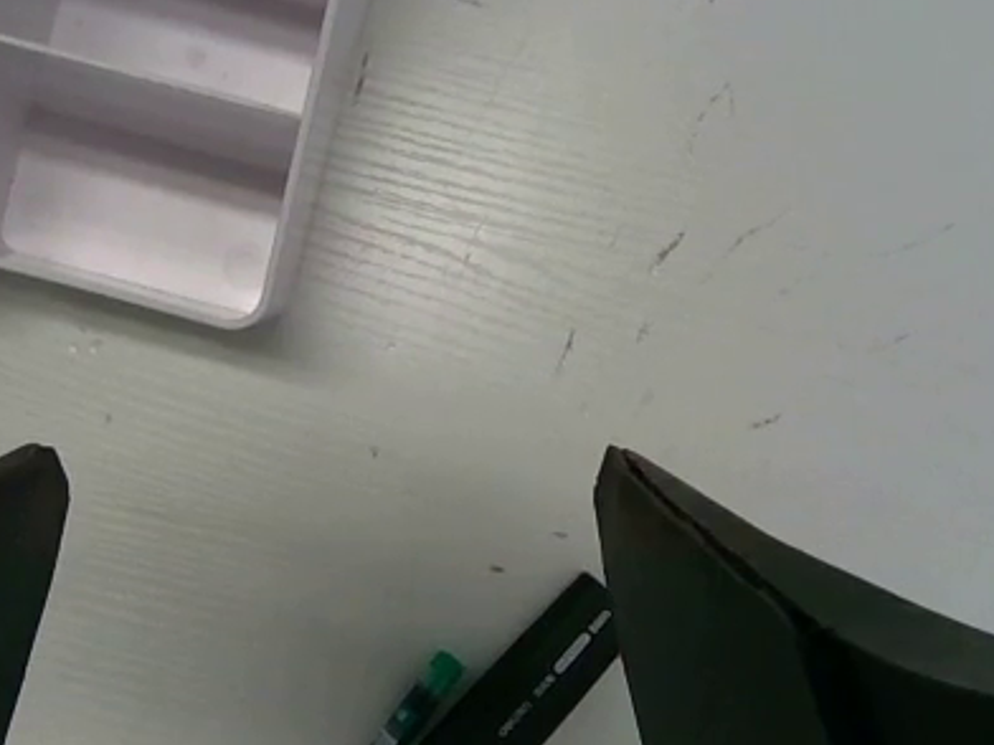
1. What's the distance between the gripper's fingertips and the green-black marker near (412,718)? Measure in inches. No need to be exact.
7
